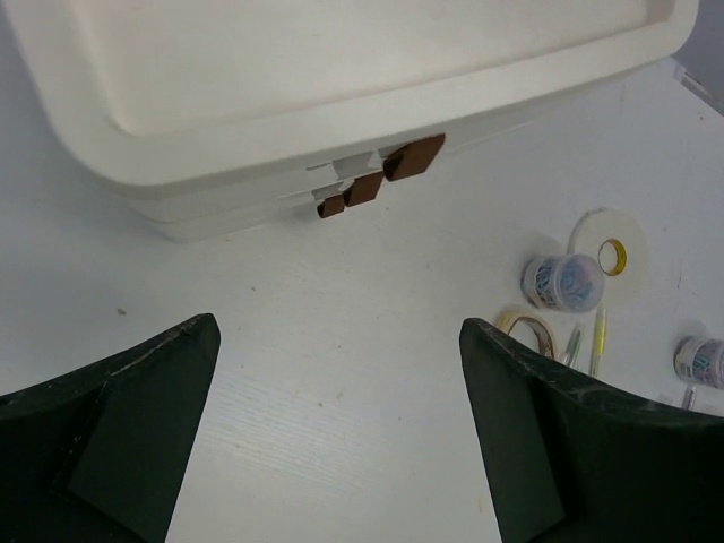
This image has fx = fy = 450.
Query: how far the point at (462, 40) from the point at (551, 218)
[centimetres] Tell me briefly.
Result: Best guess: 35.7 cm.
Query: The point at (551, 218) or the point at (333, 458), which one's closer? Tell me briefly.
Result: It looks like the point at (333, 458) is nearer.
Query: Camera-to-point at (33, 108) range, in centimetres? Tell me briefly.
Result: That's 33.7 cm.
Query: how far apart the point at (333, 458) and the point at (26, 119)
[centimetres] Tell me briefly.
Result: Roughly 37.7 cm in a straight line.
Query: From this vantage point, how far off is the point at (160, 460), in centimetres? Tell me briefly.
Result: Depth: 10.8 cm.
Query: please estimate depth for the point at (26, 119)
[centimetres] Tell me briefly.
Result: 33.6 cm or so.
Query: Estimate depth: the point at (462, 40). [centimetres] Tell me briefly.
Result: It's 17.5 cm away.
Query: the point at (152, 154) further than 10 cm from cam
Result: Yes.
